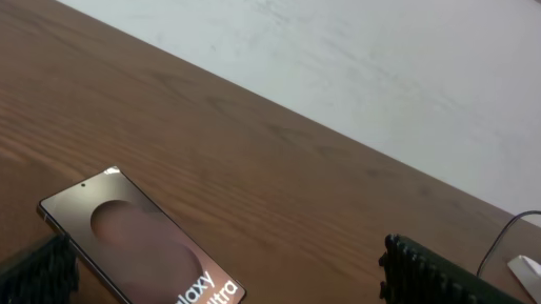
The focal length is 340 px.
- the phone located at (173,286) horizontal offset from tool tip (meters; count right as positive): -0.05
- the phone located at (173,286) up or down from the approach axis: down
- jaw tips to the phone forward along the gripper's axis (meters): 0.10
